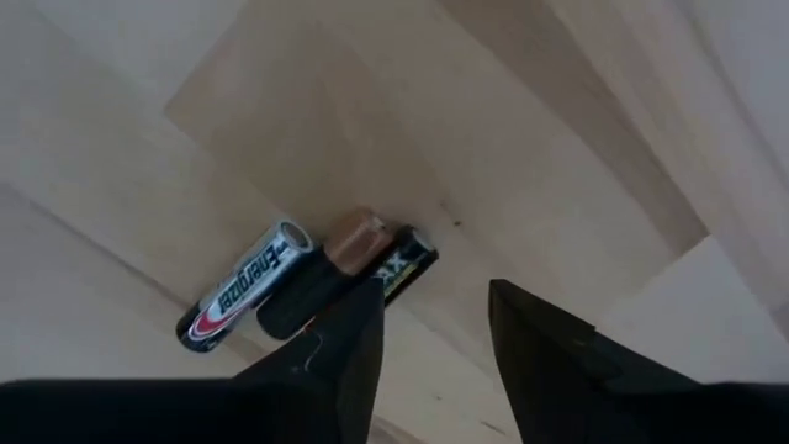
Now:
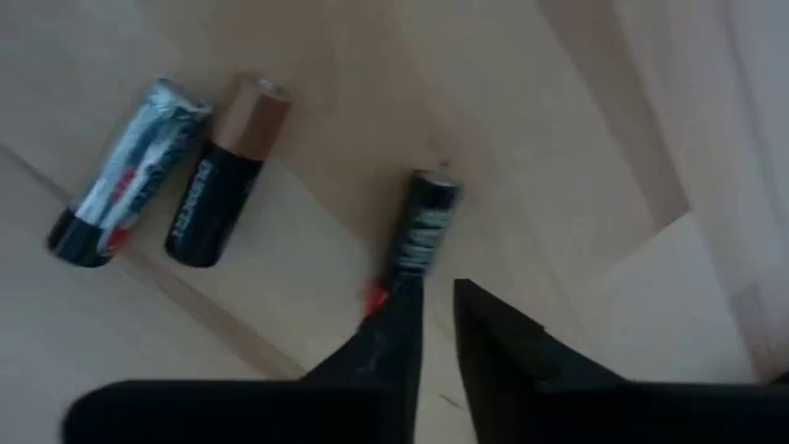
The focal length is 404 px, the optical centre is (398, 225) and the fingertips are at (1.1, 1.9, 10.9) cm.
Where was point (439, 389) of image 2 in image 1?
[482, 417]
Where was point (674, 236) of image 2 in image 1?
[698, 258]
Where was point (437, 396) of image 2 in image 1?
[478, 423]
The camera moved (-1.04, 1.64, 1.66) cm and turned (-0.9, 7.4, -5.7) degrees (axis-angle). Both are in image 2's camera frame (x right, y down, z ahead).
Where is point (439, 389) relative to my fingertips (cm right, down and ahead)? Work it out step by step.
Match in image 1: (482, 417)
Lens distortion: small
Without the rotation = (482, 417) rotated by (0.9, -7.4, 5.7) degrees = (410, 411)
Parallax in x = 410 - 439 = -29 px
Pixels from centre = 410 - 398 = 12 px
Depth = (focal length * move right - pixels from centre * move ahead) / parallax = (404 * (-1.04) - 12 * 1.66) / (-29) = (-420.16 - 19.92) / (-29) = -440.08 / (-29) = 15.2 cm
Right of the camera = (x - centre x) * depth / focal length = (439 - 398) * 15.2 / 404 = 1.5 cm
Down from the camera = (y - centre y) * depth / focal length = (389 - 225) * 15.2 / 404 = 6.2 cm
From the fingertips = (right, down, depth) - fingertips = (1.5, 6.2, 15.2) - (1.1, 1.9, 10.9) = (0.4, 4.3, 4.3) cm
Between the fingers? no
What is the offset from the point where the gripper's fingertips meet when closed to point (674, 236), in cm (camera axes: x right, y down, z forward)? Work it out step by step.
Match in image 1: (698, 258)
Lens distortion: small
Without the rotation = (698, 258) rotated by (0.9, -7.4, 5.7) degrees = (620, 274)
Parallax in x = 620 - 674 = -54 px
Pixels from centre = 620 - 398 = 222 px
Depth = (focal length * move right - pixels from centre * move ahead) / parallax = (404 * (-1.04) - 222 * 1.66) / (-54) = (-420.16 - 368.52) / (-54) = -788.68 / (-54) = 14.6 cm
Right of the camera = (x - centre x) * depth / focal length = (674 - 398) * 14.6 / 404 = 10.0 cm
Down from the camera = (y - centre y) * depth / focal length = (236 - 225) * 14.6 / 404 = 0.4 cm
From the fingertips = (right, down, depth) - fingertips = (10.0, 0.4, 14.6) - (1.1, 1.9, 10.9) = (8.9, -1.5, 3.7) cm
Between the fingers? no
